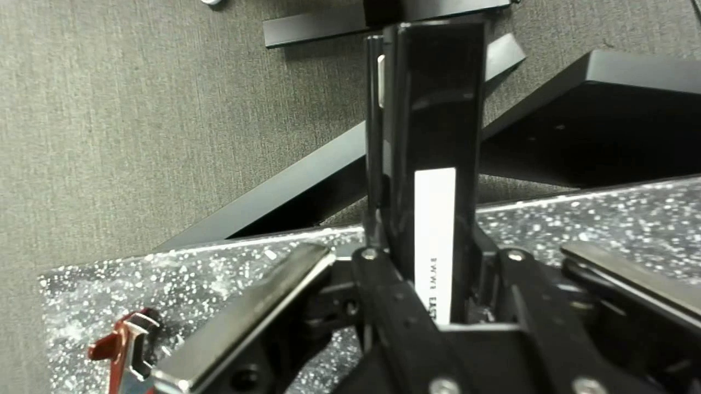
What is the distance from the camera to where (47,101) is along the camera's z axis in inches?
48.01

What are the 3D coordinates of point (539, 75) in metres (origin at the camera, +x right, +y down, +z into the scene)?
(0.481, -0.314, 1.026)

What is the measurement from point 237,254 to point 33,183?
1.350m

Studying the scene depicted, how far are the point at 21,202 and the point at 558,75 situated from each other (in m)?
1.496

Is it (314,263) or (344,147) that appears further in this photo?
(344,147)

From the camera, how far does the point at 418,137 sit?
117mm

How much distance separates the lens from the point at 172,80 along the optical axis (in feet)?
3.865

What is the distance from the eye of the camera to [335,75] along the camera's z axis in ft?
3.678

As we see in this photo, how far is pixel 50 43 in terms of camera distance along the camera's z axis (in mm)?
1220

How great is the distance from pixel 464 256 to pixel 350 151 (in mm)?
138

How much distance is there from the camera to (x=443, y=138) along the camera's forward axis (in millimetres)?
117

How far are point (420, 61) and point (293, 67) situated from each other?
1.093 metres

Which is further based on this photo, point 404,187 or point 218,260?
point 218,260

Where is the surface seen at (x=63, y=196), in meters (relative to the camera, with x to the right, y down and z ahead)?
(-0.866, -0.004, 1.216)

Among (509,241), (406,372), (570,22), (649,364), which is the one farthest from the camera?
(570,22)

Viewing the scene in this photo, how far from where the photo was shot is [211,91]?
1.165m

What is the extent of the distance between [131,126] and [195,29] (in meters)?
0.342

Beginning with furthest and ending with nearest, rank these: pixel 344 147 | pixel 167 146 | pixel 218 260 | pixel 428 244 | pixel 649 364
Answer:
pixel 167 146 → pixel 344 147 → pixel 218 260 → pixel 428 244 → pixel 649 364

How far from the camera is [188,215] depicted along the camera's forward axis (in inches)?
46.22

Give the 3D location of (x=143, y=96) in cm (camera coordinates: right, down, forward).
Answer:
(-61.2, -30.0, 118.8)

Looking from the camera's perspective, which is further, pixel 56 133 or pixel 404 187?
pixel 56 133

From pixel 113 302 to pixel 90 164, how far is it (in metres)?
1.173

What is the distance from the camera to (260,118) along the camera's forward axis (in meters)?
1.147
